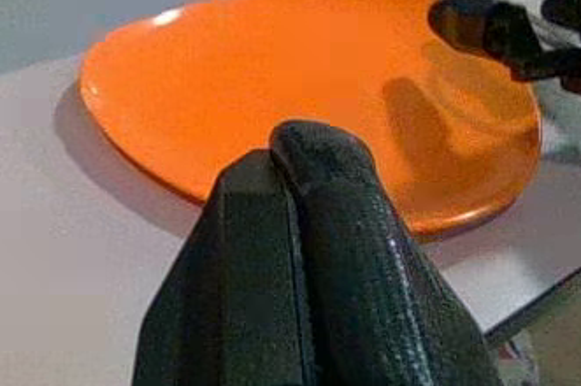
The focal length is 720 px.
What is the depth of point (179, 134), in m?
0.344
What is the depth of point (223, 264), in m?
0.068
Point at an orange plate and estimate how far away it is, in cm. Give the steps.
Position in the image: (430, 128)
Edges: (87, 58), (540, 126)
Apparent size = √((540 − 87)² + (126 − 58)²) = 458 px
Physical size ≈ 23.2 cm
Distance from the camera = focal length × physical size / apparent size = 720 × 23.2 / 458 = 36.5 cm
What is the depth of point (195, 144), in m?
0.337
